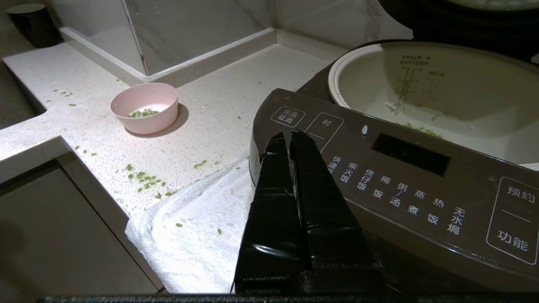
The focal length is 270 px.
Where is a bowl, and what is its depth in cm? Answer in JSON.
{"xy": [150, 96], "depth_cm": 54.6}
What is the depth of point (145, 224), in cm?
34.9
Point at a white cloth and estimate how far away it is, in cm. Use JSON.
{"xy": [190, 253], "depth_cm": 32.1}
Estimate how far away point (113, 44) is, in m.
0.598
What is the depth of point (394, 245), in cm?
14.0
